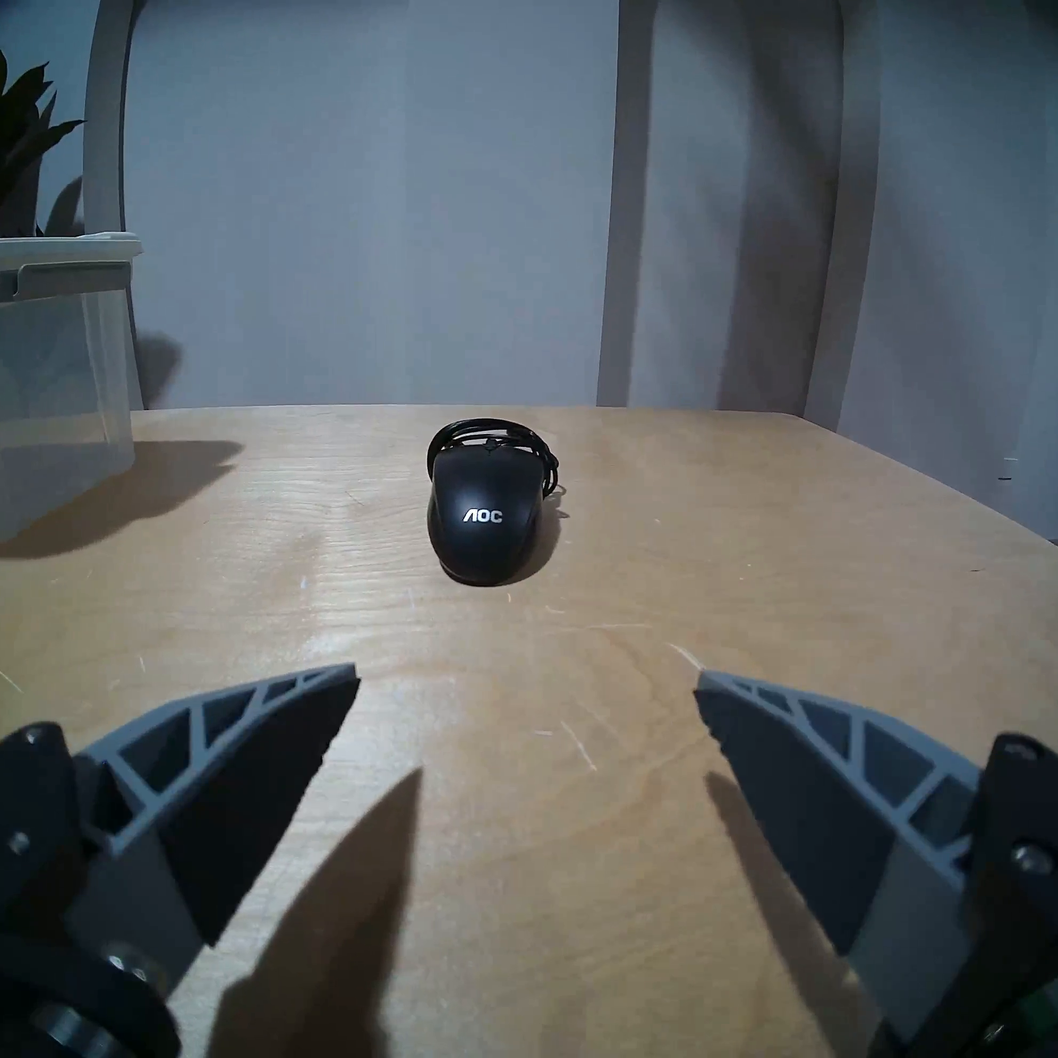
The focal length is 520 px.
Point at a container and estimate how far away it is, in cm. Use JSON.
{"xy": [28, 369], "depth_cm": 24.4}
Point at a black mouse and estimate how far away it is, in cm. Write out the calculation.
Pixel: (493, 472)
Endpoints: (430, 501), (542, 501)
Apparent size = 542 − 430 = 112 px
Real size ≈ 5.3 cm
Depth = focal length × real size / apparent size = 520 × 5.3 / 112 = 24.6 cm
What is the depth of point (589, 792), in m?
0.14
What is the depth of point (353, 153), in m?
1.23
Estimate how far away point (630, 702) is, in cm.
16.9
